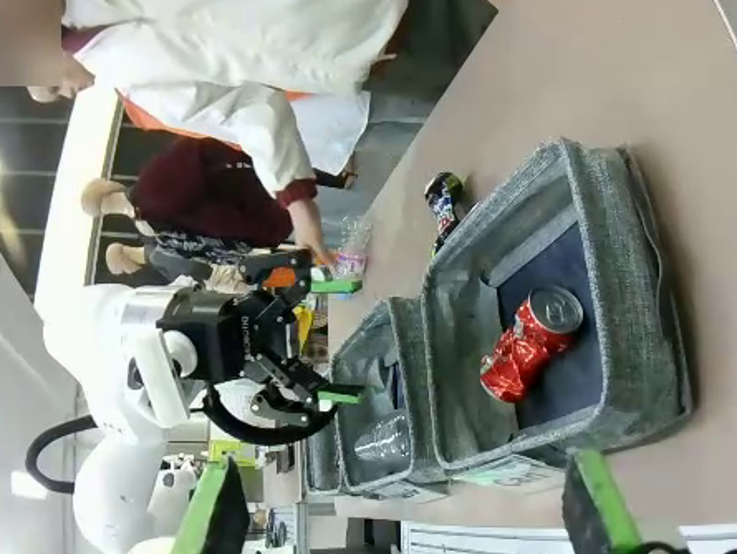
- Which one is deeper in the image, the black can near [441, 199] or the basket near [636, 319]?
A. the basket B. the black can
- B.
- How far is the point at [4, 360] from the black can near [441, 199]?
A. 6877 millimeters B. 12125 millimeters C. 3900 millimeters
- C.
- Depth reading at the point at [4, 360]?
A. 388 millimeters B. 3579 millimeters C. 1707 millimeters D. 814 millimeters
- B.
- Give me the range from the camera to the point at [494, 443].
A. 598 millimeters B. 346 millimeters
- A.
- Compute the depth of the red can near [529, 347] in camera coordinates.
A. 822 millimeters B. 2059 millimeters C. 519 millimeters D. 1301 millimeters
- C.
